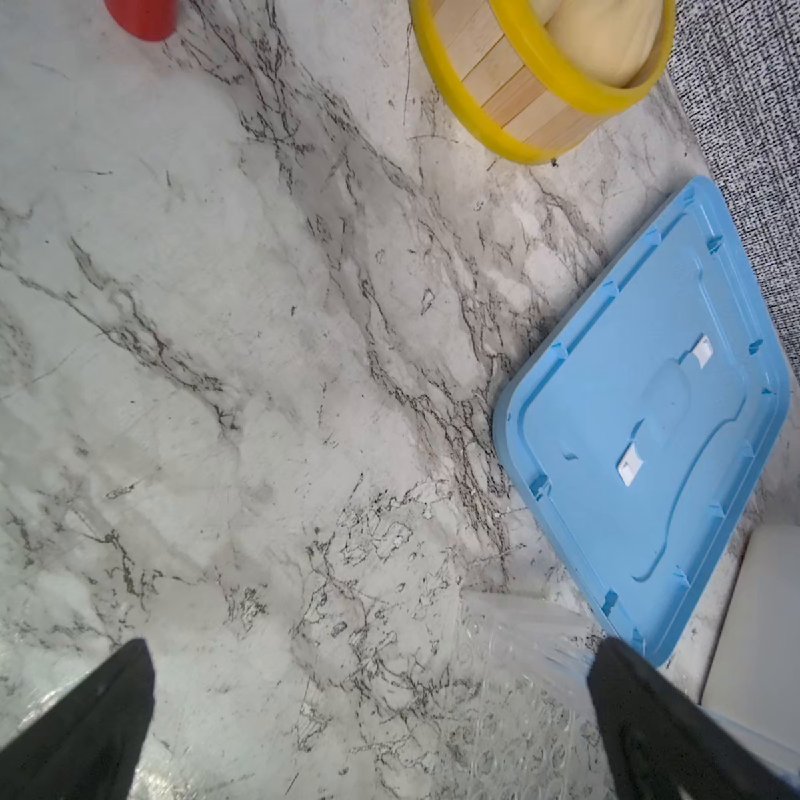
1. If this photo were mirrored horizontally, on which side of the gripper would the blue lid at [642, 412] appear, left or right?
Left.
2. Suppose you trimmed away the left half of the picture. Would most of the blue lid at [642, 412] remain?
Yes.
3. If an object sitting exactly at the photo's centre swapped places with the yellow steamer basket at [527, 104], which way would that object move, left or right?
Right.
